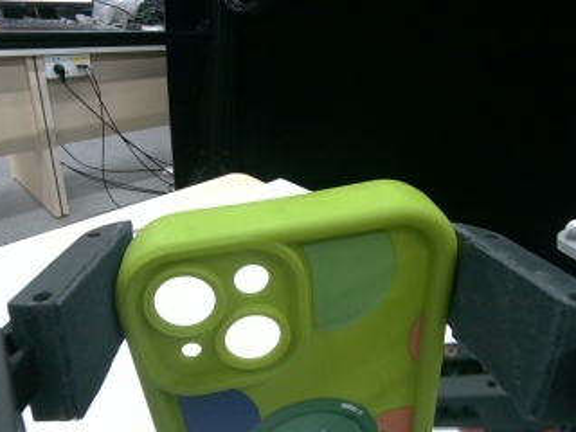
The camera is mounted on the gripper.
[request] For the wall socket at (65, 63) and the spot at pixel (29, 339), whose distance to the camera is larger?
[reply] The wall socket at (65, 63)
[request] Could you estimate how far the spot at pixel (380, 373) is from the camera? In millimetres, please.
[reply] 89 millimetres
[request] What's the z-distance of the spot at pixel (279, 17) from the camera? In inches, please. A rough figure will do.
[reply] 47 inches
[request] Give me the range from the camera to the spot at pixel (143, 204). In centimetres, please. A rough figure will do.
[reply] 55 centimetres
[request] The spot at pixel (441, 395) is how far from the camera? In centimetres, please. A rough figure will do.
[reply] 16 centimetres
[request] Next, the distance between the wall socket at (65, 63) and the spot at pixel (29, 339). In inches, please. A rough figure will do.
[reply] 65 inches
